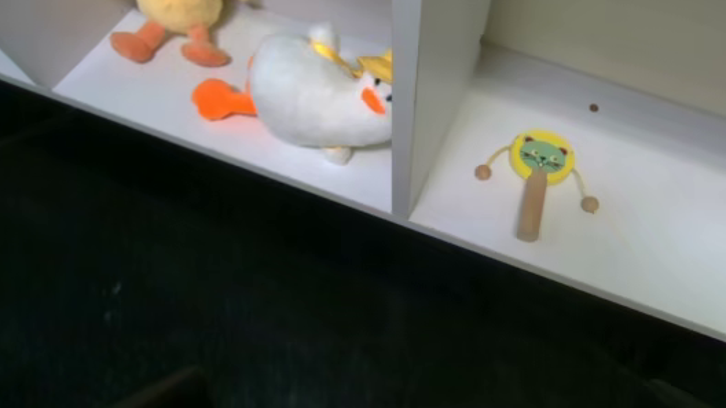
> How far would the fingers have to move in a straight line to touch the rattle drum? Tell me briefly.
The rattle drum sits 278 mm from the gripper's fingertips.
